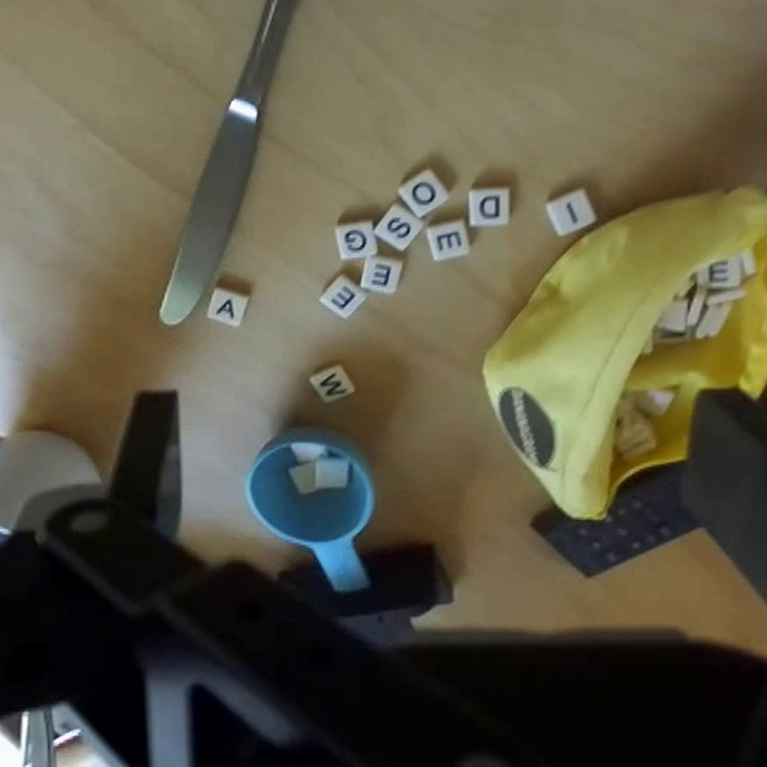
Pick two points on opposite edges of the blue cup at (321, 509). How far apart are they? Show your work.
Actual size ≈ 5.9 cm
Opposite edges: (292, 542), (363, 465)
Size in pixels = √((363 − 292)² + (542 − 465)²) = 105 px
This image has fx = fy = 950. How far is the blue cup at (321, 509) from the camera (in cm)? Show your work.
Depth = focal length × actual size / size in pixels = 950 × 5.9 / 105 = 53.4 cm
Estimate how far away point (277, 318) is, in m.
0.514
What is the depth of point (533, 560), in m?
0.569
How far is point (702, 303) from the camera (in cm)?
45.4
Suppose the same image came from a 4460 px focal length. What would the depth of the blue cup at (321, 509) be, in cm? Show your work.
Depth = focal length × actual size / size in pixels = 4460 × 5.9 / 105 = 250.6 cm
